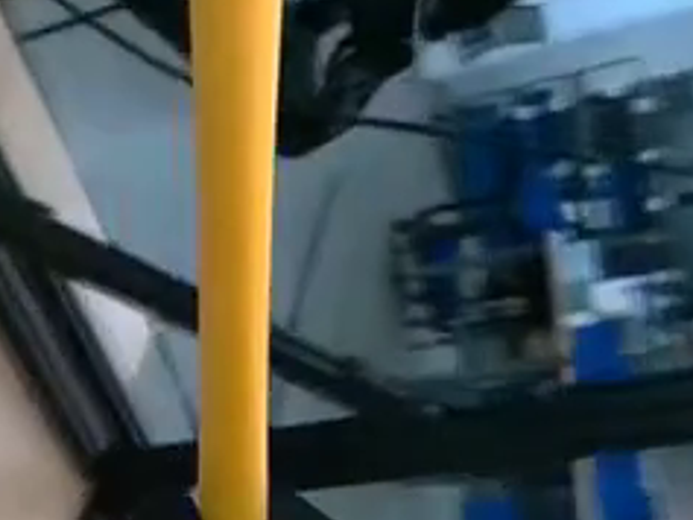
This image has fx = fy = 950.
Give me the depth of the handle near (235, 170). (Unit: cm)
around 8.1 centimeters
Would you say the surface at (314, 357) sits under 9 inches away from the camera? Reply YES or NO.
NO
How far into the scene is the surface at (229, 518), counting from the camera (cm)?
around 8.9 centimeters
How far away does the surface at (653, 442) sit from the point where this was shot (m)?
around 0.537 meters
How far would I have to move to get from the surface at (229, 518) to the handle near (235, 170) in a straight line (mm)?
around 33 millimeters
